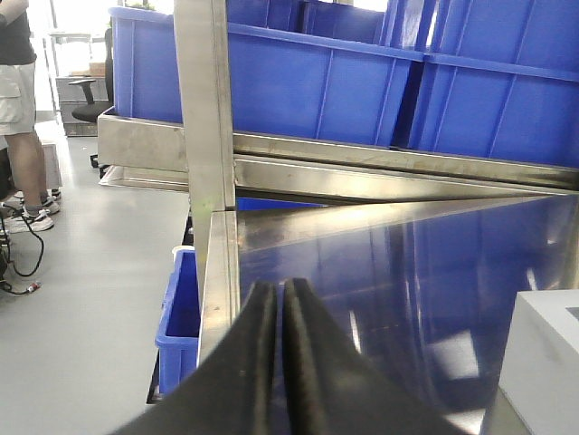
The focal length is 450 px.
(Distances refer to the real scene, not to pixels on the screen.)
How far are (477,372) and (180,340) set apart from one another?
61.2cm

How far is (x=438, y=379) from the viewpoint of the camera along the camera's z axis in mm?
334

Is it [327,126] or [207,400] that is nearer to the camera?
[207,400]

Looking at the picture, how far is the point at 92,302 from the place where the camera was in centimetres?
190.2

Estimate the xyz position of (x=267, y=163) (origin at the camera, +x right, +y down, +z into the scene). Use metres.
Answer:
(-0.018, -0.050, 0.646)

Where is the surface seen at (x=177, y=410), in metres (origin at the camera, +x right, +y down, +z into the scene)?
(-0.014, 0.030, 0.064)

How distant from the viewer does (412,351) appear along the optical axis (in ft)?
1.20

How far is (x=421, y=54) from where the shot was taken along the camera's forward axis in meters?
0.69

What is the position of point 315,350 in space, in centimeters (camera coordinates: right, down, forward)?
(0.7, 2.8, 8.4)

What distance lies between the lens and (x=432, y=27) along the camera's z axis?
0.72 metres

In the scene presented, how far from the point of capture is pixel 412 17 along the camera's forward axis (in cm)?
78.3

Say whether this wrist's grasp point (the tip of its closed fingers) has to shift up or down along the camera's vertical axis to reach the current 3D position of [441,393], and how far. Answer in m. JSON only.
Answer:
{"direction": "down", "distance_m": 0.109}

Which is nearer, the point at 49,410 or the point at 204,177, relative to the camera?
the point at 204,177

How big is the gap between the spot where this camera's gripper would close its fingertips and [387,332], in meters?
0.30

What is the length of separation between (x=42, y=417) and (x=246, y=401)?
1.56 meters

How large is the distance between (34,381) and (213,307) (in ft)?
4.51

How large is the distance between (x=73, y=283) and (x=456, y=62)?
6.267 feet

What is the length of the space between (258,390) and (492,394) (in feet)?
1.03

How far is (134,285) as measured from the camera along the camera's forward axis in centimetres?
202.3

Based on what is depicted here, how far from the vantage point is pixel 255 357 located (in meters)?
0.08

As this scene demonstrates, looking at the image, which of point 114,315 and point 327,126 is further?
point 114,315

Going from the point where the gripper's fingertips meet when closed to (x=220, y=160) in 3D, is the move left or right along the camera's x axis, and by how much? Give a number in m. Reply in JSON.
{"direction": "left", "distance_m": 0.083}

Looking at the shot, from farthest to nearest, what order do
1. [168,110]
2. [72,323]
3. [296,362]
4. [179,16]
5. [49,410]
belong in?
[72,323], [49,410], [168,110], [179,16], [296,362]

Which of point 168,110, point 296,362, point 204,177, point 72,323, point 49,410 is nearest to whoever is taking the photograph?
point 296,362

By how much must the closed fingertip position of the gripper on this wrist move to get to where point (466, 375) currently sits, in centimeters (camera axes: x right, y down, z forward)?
(14.0, 10.3, 21.8)

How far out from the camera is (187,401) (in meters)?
0.07

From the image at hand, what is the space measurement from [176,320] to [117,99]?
1.710 ft
